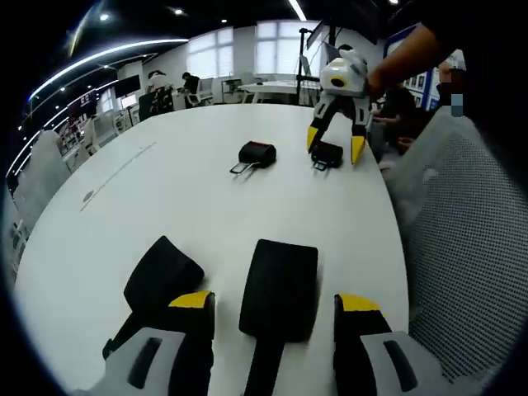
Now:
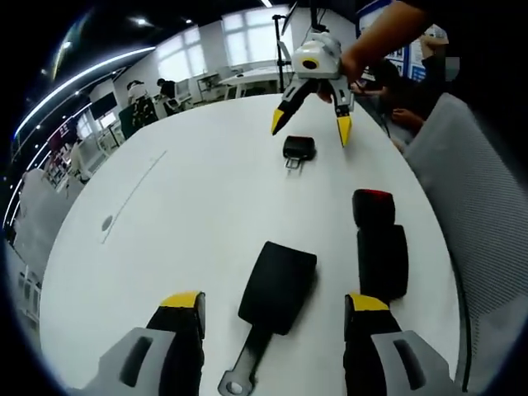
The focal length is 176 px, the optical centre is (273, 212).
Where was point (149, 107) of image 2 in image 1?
[169, 98]
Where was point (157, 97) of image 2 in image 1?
[179, 90]
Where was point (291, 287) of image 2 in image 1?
[168, 277]
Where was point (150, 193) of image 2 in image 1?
[128, 175]
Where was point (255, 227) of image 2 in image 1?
[183, 219]
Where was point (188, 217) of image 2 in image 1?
[142, 200]
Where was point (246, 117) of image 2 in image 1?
[236, 121]
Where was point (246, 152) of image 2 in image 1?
[215, 151]
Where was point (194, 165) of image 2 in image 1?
[169, 157]
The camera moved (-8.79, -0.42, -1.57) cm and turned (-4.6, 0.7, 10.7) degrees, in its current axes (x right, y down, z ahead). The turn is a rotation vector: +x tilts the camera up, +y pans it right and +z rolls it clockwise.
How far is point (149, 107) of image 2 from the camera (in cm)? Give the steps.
In image 1: (169, 98)
Lens distortion: too large to triangulate
Depth by eye ≈ 192.6 cm
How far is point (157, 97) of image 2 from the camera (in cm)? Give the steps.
In image 1: (179, 90)
Lens distortion: too large to triangulate
Depth by eye ≈ 263.6 cm
